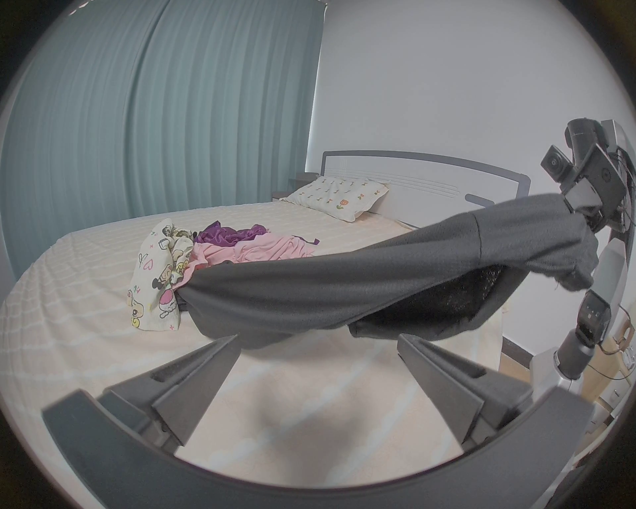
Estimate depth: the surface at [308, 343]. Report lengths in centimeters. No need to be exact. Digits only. 24
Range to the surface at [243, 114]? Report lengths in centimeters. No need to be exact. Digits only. 112
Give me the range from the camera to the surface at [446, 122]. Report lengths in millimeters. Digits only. 643
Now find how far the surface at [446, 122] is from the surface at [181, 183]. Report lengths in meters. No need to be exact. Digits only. 1.81
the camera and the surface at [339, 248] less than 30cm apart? Nope
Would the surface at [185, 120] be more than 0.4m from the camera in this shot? Yep
